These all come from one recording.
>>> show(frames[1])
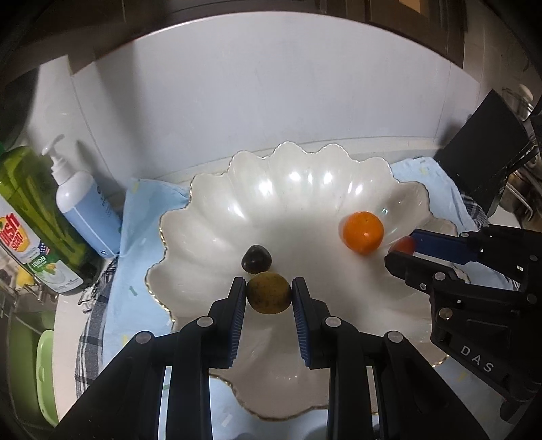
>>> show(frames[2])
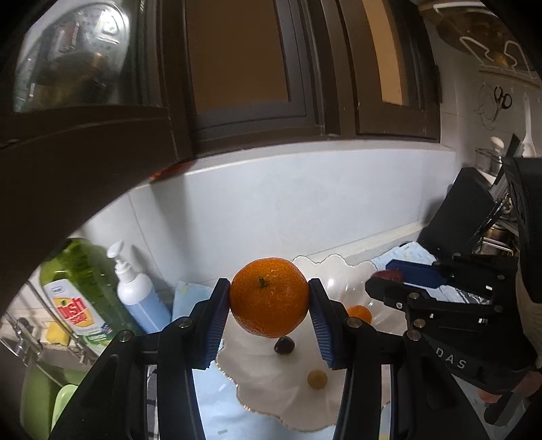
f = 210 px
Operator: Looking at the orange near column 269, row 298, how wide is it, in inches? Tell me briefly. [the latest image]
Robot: Probably around 1.6 inches.
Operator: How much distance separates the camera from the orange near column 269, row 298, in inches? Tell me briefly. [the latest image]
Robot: Roughly 3.8 inches.
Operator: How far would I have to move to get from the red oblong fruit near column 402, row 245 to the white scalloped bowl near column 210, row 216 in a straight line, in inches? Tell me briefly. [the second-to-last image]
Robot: Roughly 7.3 inches.
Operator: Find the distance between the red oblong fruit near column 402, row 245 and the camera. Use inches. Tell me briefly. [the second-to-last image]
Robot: Estimated at 5.0 inches.
